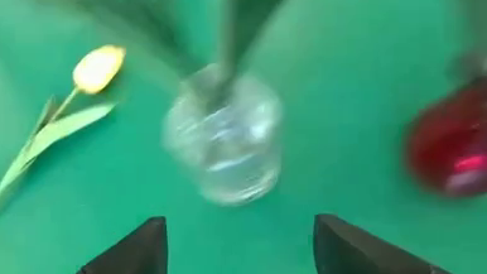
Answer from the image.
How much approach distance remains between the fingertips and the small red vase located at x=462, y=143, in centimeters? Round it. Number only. 15
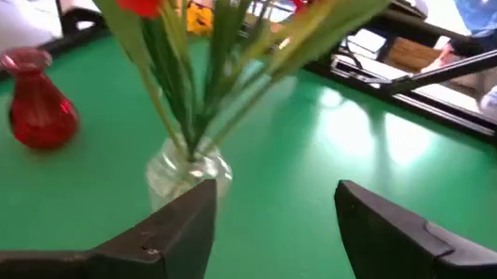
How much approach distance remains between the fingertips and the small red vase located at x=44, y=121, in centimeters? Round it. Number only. 21
